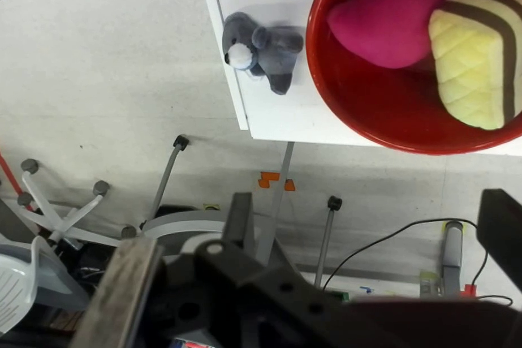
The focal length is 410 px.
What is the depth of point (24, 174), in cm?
201.3
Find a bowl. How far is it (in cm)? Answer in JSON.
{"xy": [382, 99], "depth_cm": 29.2}
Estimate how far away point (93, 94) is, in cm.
158.1
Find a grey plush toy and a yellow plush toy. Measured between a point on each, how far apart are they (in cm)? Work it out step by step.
Grey plush toy: pixel (262, 48), depth ≈ 29.0 cm
Yellow plush toy: pixel (483, 23), depth ≈ 21.5 cm
Offset across the image ≈ 12.0 cm
Depth offset = 29.0 - 21.5 = 7.5 cm
Straight-line distance = sqrt(offset across the image^2 + depth offset^2) = sqrt(12.0^2 + 7.5^2) = 14.2 cm
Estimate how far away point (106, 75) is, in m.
1.496
